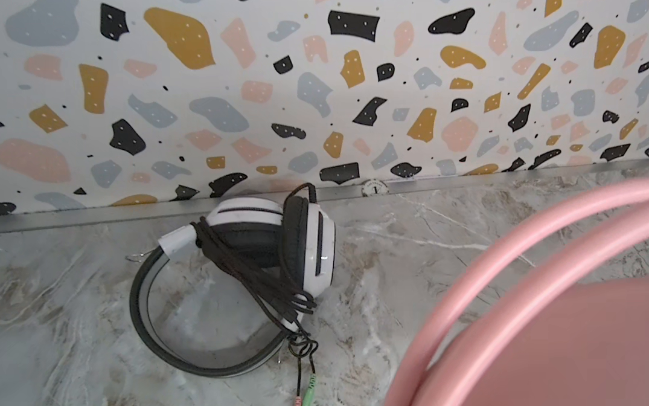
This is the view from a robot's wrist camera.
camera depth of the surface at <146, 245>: 49.6cm.
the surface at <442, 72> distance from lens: 50.0cm.
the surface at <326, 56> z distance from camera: 45.9cm.
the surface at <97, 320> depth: 44.0cm.
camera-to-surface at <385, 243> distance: 52.3cm.
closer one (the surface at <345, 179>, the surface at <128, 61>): The surface at <128, 61>.
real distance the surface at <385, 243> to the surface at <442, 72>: 20.4cm.
